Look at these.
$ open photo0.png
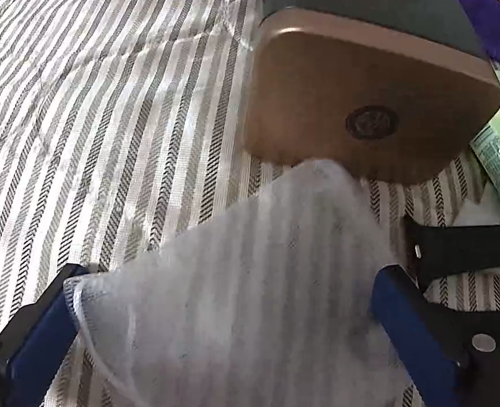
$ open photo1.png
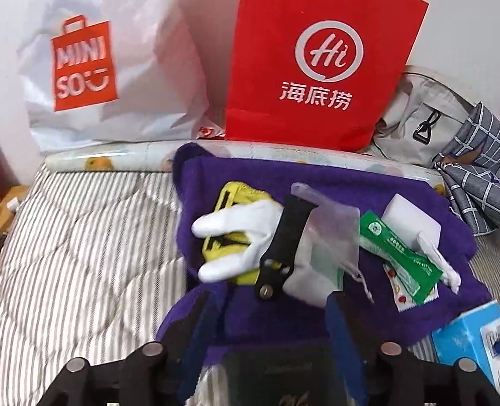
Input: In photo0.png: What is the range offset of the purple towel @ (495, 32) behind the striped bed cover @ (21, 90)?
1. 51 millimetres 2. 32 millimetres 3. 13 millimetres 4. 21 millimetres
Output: 2.
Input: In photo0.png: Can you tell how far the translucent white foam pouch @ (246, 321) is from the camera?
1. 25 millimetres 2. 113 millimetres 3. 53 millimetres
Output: 2.
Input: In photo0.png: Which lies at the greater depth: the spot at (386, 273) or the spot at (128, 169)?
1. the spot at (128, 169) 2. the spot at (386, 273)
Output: 1.
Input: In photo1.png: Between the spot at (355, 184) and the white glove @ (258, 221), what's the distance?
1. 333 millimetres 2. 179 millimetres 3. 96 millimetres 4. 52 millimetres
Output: 2.
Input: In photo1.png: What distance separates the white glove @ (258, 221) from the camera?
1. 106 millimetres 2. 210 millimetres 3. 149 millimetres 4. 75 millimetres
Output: 2.
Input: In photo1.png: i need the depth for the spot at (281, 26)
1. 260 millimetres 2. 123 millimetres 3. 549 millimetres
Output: 1.
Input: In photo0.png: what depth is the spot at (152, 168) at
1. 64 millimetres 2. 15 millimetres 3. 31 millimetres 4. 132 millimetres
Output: 4.
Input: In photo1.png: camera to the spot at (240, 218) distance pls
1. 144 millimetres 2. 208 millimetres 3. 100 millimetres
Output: 2.
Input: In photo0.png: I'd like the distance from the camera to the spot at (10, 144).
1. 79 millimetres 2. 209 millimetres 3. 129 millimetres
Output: 3.
